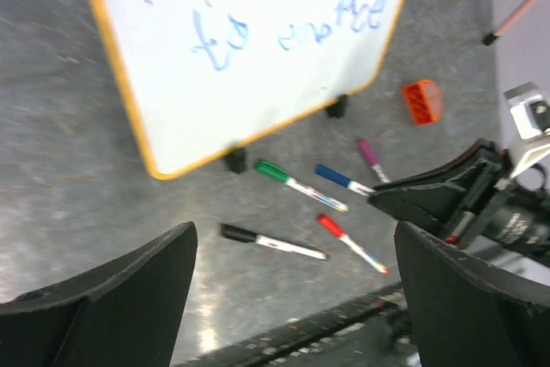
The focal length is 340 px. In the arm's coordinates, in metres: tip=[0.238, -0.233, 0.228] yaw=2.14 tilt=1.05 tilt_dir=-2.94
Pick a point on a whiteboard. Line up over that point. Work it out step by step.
Whiteboard: pixel (229, 66)
Where the gripper would land: (180, 220)
Gap right in the image ≈ 0.014 m
Gap up in the image ≈ 0.123 m
Image right, in the arm's axes = (cos(yaw), sin(yaw)) = (cos(2.14), sin(2.14)) = (-0.539, 0.842)
Image up, in the arm's axes = (-sin(yaw), cos(yaw)) = (-0.842, -0.539)
Move = gap right * image right + gap up * image up = 0.014 * (-0.539, 0.842) + 0.123 * (-0.842, -0.539) = (-0.111, -0.055) m
Target = tip + move = (0.238, -0.233) + (-0.111, -0.055) = (0.127, -0.288) m
Length of the move = sqrt((-0.111)^2 + (-0.055)^2) = 0.124 m
Lined up before the move (within 0.02 m)? 0.124 >= 0.02, so no
